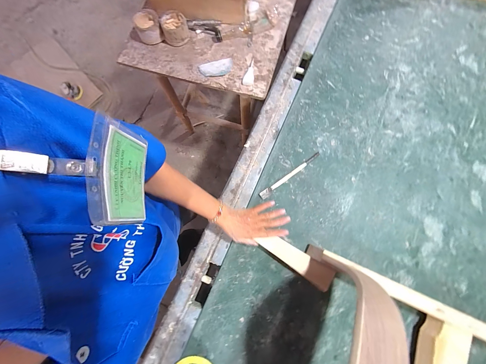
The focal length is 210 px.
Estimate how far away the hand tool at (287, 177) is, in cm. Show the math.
Opposite edges: (259, 196), (319, 154)
Physical span parallel to the image plane ≈ 20.4 cm
Apparent span = √((319 − 259)² + (196 − 154)²) = 73 px
Depth = focal length × physical span ÷ apparent span = 210 × 20.4 ÷ 73 = 58.7 cm
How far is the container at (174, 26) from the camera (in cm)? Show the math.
Opposite edges: (170, 10), (180, 46)
Physical span parallel to the image plane ≈ 12.4 cm
Apparent span = √((180 − 170)² + (46 − 10)²) = 37 px
Depth = focal length × physical span ÷ apparent span = 210 × 12.4 ÷ 37 = 70.4 cm
